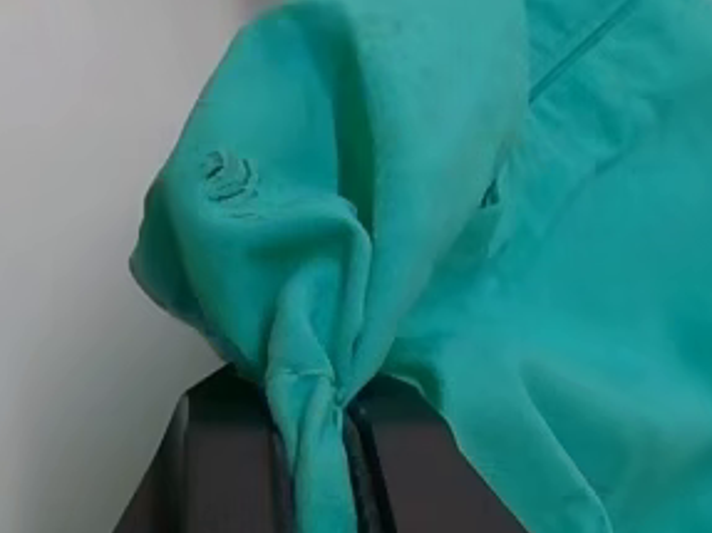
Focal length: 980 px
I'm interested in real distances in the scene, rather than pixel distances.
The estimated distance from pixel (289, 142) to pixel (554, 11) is 3 inches.
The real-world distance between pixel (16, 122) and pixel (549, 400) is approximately 5 inches.
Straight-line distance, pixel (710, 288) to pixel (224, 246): 5 inches.
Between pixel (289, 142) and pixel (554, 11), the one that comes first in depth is pixel (289, 142).
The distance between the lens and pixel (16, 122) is 8 inches.
